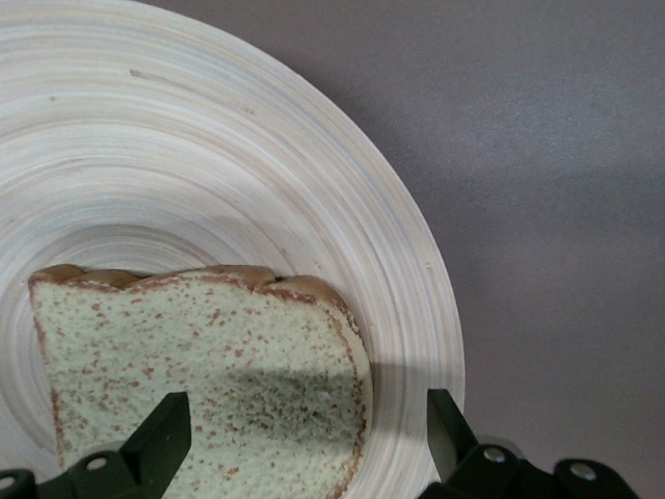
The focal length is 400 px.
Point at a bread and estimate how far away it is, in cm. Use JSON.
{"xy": [264, 350], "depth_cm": 16.9}
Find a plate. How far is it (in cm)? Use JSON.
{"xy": [164, 148], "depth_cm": 15.6}
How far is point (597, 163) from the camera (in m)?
0.18
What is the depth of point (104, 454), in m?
0.11
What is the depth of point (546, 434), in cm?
20.2
